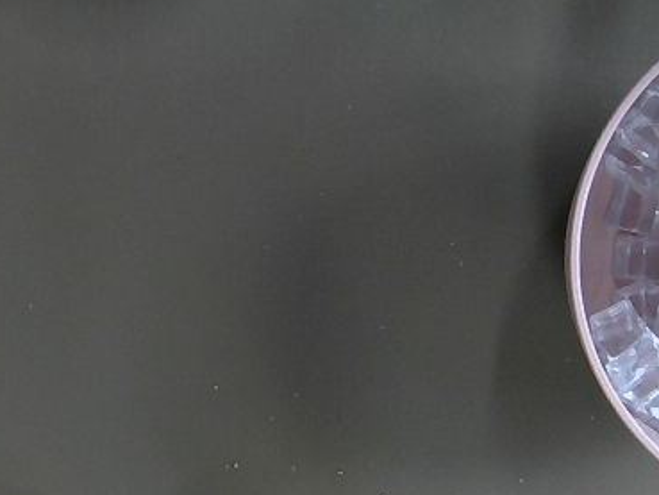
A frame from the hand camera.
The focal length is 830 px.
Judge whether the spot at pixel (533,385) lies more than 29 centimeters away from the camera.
yep

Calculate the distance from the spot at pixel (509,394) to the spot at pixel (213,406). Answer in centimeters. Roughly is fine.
Looks like 14 centimeters.

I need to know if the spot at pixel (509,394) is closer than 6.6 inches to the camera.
nope

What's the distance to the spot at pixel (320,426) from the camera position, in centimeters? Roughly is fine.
That's 40 centimeters.

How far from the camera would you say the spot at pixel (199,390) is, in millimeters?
Around 406 millimeters.

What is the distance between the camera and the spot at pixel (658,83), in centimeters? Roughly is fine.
Somewhere near 32 centimeters.

